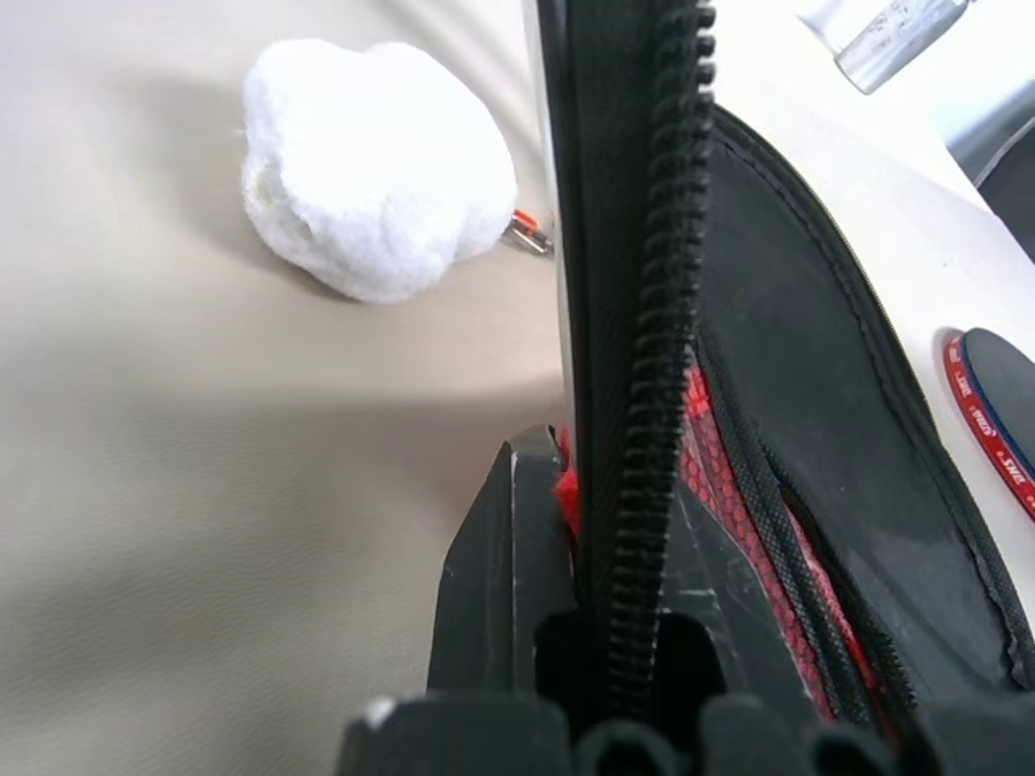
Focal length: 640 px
the white fluffy ball broader than 160 mm
1. No 2. Yes
1.
